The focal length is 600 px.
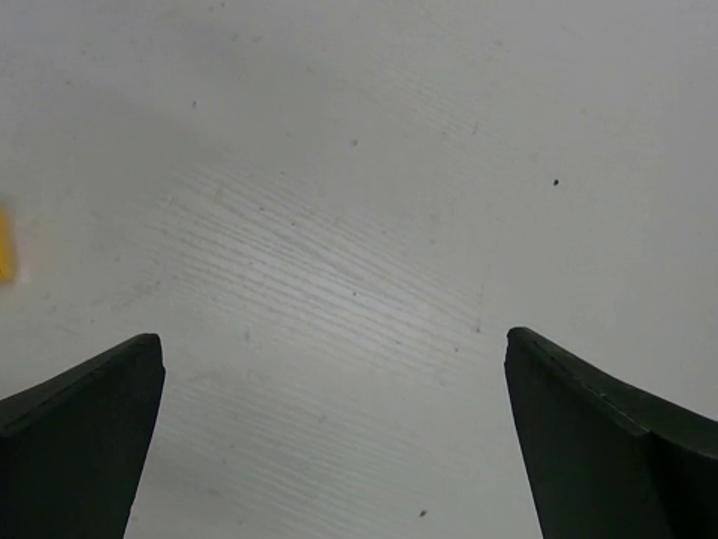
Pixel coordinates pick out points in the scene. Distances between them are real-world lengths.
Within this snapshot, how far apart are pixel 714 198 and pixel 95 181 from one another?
0.386 meters

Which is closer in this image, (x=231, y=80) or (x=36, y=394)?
(x=36, y=394)

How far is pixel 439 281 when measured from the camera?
33.4 cm

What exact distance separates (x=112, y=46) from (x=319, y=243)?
144 mm

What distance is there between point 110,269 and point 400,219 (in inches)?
5.99

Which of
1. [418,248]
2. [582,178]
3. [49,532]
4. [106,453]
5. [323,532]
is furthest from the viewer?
[582,178]

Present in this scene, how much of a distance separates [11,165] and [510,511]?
0.311 meters

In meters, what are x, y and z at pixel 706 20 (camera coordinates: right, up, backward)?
(0.249, 0.178, -0.423)

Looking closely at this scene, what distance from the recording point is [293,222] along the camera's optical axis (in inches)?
12.33

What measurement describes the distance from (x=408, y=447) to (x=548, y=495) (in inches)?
8.08

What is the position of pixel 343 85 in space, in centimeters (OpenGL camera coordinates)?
(-0.9, 10.3, -33.2)

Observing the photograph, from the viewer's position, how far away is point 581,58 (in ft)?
1.260

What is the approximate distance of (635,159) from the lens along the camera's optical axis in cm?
38.6

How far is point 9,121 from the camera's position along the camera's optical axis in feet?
0.914

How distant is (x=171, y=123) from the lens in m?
0.301

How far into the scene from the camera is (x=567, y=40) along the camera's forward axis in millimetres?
383

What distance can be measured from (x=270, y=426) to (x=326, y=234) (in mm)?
102

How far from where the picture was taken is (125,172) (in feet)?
0.956

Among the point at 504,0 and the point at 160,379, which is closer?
the point at 160,379

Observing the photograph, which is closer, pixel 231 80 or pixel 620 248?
pixel 231 80

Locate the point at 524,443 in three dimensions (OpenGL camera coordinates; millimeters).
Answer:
(37, -39, -133)

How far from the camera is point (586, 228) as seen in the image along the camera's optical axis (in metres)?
0.367

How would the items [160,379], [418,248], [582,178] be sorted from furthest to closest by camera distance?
[582,178]
[418,248]
[160,379]
